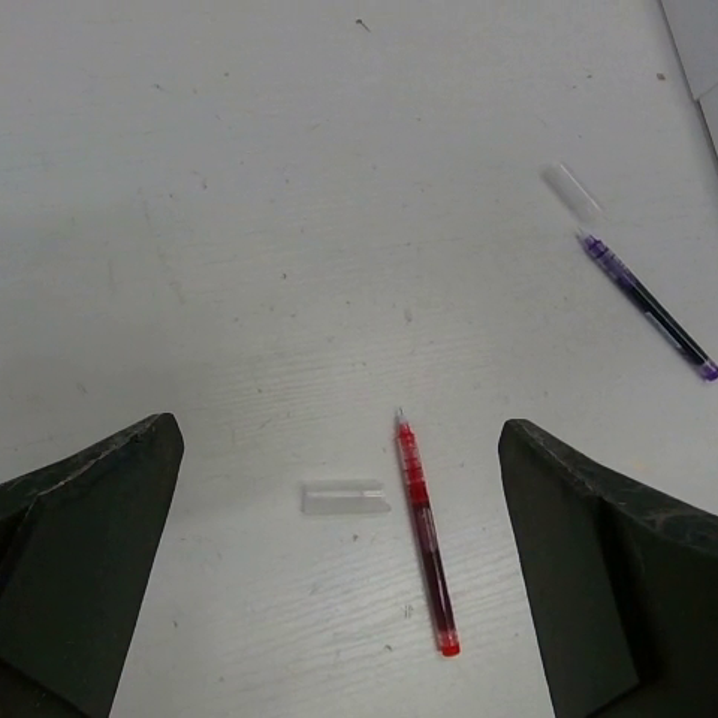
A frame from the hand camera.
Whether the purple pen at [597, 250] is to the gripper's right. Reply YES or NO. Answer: YES
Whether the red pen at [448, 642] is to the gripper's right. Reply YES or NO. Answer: YES
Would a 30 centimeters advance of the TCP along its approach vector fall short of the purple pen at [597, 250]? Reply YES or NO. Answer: NO
